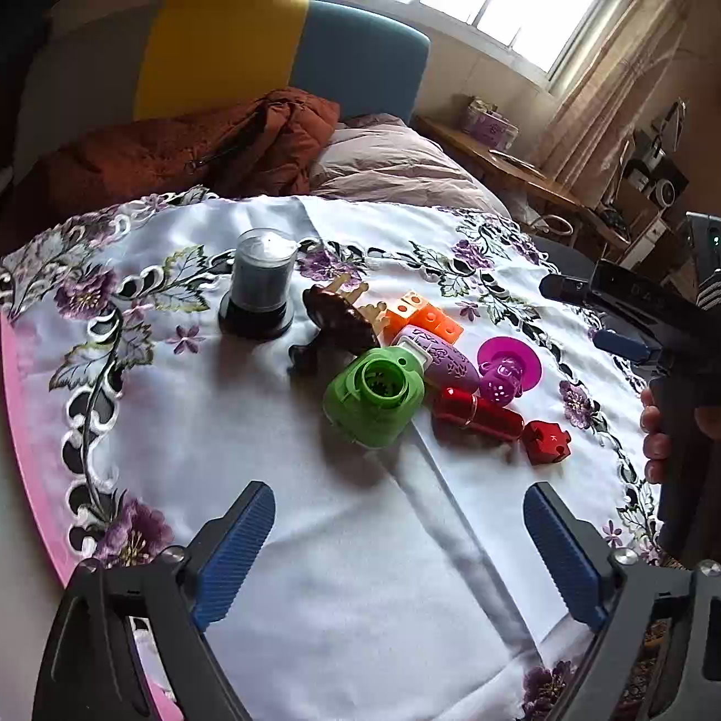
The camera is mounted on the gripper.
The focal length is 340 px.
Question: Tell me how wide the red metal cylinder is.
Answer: 1.0 inches wide.

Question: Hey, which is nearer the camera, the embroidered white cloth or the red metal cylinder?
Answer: That's the embroidered white cloth.

